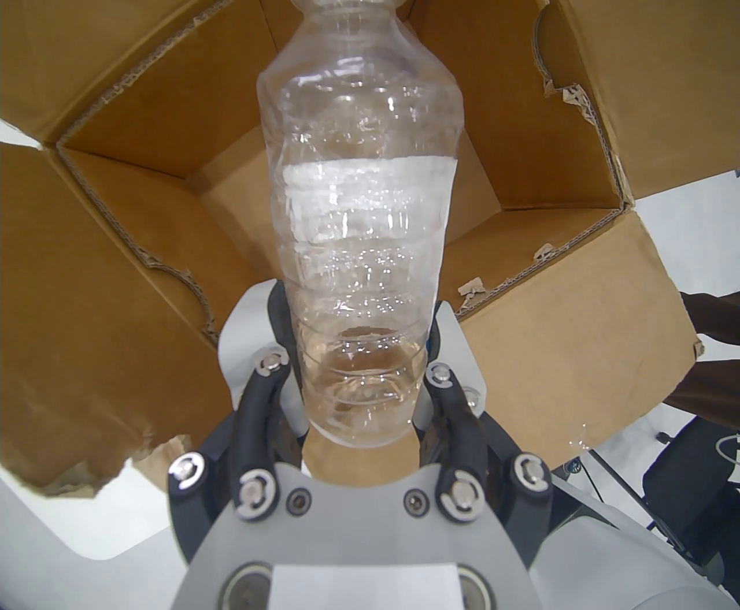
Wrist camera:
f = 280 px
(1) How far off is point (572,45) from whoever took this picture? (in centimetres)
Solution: ~16.4 cm
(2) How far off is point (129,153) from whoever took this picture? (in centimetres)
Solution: ~20.8 cm
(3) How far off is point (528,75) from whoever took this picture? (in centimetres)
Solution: ~19.8 cm
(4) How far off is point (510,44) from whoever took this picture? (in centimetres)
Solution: ~19.2 cm
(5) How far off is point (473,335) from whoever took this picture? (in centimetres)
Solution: ~20.0 cm
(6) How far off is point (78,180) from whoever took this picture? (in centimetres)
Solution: ~16.1 cm
